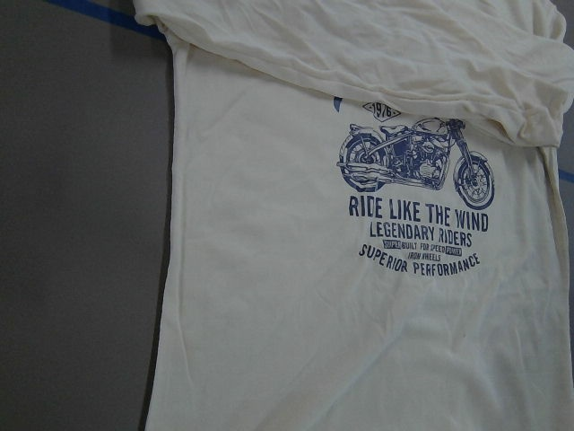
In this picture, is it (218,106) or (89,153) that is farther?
(218,106)

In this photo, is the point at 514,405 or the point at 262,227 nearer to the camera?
the point at 262,227

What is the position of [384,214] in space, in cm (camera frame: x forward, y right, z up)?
(34.2, 7.9, 0.3)

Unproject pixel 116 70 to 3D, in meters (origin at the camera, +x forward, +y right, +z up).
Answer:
(0.268, -0.110, 0.095)

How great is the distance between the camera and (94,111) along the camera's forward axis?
0.848ft

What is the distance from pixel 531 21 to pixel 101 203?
488mm

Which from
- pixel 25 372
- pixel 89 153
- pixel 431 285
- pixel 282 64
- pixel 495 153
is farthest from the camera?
pixel 495 153

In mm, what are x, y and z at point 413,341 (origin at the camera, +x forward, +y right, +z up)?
(333, 100, -99)

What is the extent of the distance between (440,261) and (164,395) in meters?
0.24

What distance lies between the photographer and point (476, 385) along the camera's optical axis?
0.35m

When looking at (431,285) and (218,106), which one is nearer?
(218,106)

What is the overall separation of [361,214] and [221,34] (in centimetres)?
16.7

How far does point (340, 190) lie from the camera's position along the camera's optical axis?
32.6cm

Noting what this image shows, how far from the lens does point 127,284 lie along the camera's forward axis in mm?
253

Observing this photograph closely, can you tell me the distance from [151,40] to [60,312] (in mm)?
182

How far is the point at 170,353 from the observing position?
257mm

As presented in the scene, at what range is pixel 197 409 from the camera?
259mm

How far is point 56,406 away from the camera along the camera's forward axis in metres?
0.23

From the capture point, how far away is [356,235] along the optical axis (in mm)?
326

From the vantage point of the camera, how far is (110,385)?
0.793ft

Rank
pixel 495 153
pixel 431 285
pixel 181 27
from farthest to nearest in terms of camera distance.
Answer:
pixel 495 153 > pixel 431 285 > pixel 181 27

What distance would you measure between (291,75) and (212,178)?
4.05 inches

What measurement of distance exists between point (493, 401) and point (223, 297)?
0.26m
